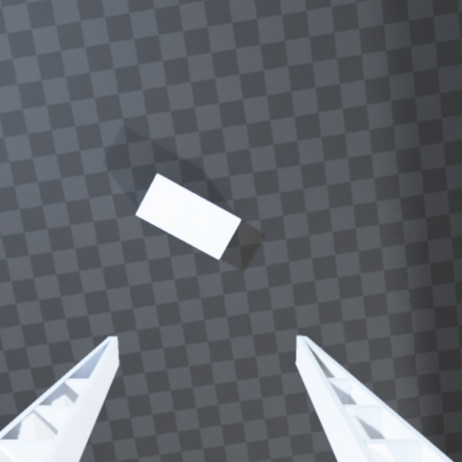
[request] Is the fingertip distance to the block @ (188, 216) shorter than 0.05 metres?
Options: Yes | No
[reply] No
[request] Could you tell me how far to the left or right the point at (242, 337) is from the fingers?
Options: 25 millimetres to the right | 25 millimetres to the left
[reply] 25 millimetres to the right
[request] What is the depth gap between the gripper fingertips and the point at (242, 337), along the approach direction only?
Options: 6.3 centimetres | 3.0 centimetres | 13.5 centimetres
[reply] 13.5 centimetres
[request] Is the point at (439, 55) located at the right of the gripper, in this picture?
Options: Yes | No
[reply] Yes
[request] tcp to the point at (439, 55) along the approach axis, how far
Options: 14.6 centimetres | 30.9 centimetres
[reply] 14.6 centimetres
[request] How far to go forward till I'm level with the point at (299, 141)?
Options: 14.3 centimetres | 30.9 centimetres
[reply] 14.3 centimetres
